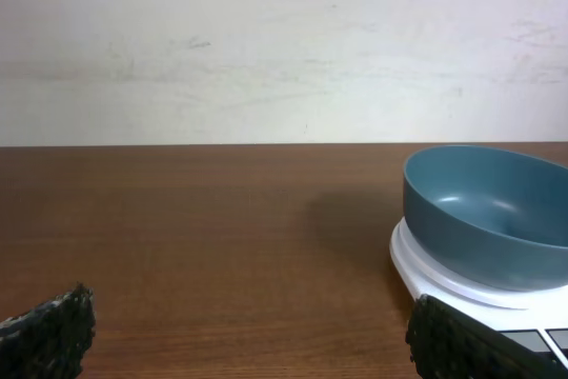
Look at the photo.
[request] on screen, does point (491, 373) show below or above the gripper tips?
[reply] below
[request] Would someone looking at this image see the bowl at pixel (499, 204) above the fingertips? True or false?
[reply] true
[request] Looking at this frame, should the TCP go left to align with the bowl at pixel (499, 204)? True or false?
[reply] false
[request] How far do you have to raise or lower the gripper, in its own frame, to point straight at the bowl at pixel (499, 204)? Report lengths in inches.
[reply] down: 4 in
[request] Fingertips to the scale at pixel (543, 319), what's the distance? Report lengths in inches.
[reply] about 12 in
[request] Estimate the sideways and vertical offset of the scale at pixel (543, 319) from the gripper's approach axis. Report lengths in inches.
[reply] right: 9 in / down: 5 in
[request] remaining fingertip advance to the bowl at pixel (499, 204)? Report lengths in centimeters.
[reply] about 24 cm
